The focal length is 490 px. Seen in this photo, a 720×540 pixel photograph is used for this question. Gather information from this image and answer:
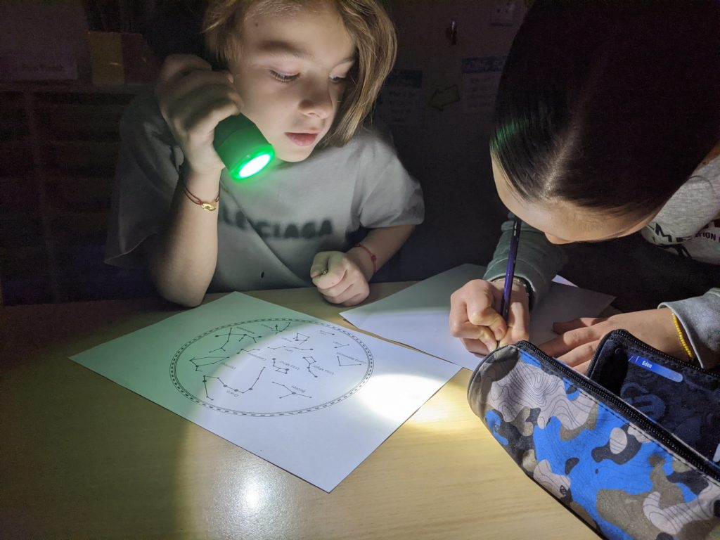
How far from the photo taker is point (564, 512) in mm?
364

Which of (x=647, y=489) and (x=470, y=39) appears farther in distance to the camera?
(x=470, y=39)

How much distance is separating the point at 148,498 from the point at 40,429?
14 cm

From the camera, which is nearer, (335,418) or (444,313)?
(335,418)

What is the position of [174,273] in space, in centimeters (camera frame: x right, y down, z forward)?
(-25, 1, 65)

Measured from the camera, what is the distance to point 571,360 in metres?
0.53

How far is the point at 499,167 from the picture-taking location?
0.46 m

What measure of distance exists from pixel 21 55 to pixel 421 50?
0.47 metres

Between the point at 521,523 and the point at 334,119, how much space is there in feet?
1.67

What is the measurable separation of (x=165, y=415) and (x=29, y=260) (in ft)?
1.10

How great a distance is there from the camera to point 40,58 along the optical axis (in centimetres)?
55

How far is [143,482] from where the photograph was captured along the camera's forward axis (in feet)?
1.24

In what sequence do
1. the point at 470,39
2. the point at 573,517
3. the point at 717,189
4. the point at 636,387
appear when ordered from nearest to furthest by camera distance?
the point at 573,517
the point at 636,387
the point at 717,189
the point at 470,39

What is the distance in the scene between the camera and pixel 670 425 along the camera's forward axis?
421 mm

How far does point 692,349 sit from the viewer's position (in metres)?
0.55

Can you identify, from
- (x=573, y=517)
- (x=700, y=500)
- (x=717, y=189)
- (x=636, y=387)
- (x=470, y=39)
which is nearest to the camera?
(x=700, y=500)

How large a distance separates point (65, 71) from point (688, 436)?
2.36 ft

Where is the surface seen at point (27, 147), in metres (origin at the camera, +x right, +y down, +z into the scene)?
(-0.39, -0.14, 0.58)

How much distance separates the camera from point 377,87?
65 centimetres

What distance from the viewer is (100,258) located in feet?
2.12

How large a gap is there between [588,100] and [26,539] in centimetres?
48

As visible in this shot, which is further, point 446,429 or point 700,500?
point 446,429

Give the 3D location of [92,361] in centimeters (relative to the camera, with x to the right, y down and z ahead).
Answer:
(-29, 10, 54)
